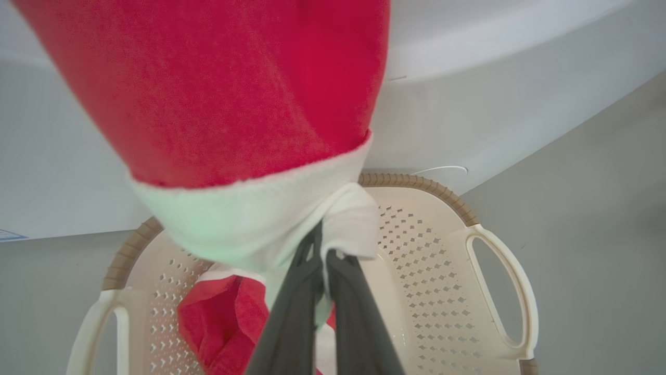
Would you say the spot at pixel (427, 257) lies more than 70 cm from where the camera is? True or false?
Answer: False
i need the depth for the spot at pixel (526, 77)
In cm, please. No need to be exact. Just the number.
Answer: 15
Depth to the spot at pixel (428, 227), please. In cm, please. No need to be exact. Just the number.
Answer: 27
How far from the camera would you say the spot at pixel (433, 270) is? In cm, please. No need to be exact. Just the number.
Answer: 28
Could you check which is nearer to the camera, the spot at pixel (482, 66) or the spot at pixel (440, 303)?
Answer: spot at pixel (482, 66)
Can you tell how far the spot at pixel (450, 280) is from the camera? In cm, please. No need to be exact. Just the number.
Answer: 26
